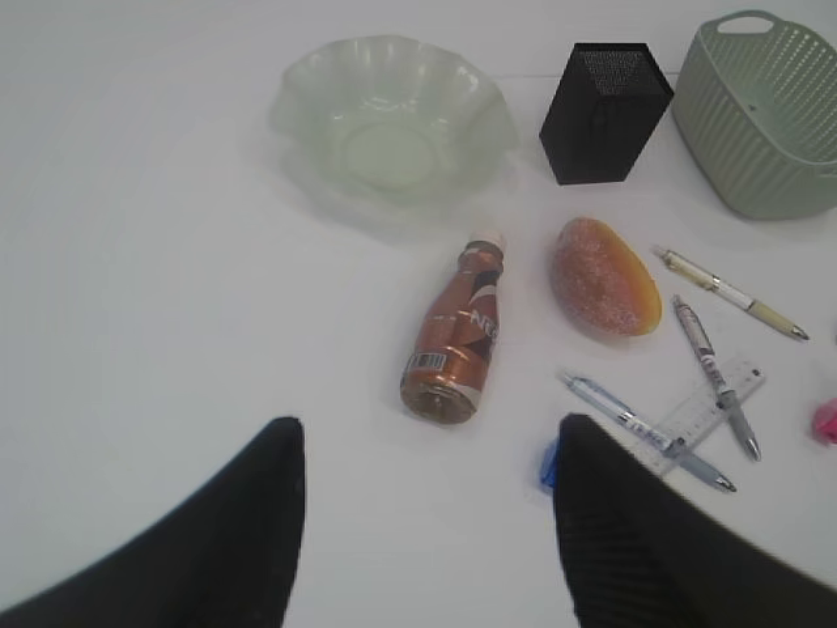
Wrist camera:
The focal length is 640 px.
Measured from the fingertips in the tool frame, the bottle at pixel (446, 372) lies 0.5 inches right, 5.2 inches down and 11.2 inches forward.
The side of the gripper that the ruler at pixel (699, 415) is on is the right.
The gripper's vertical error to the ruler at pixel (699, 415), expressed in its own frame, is 7.6 inches down.
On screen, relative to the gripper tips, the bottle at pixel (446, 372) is higher.
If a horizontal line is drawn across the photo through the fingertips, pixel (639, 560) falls below it.
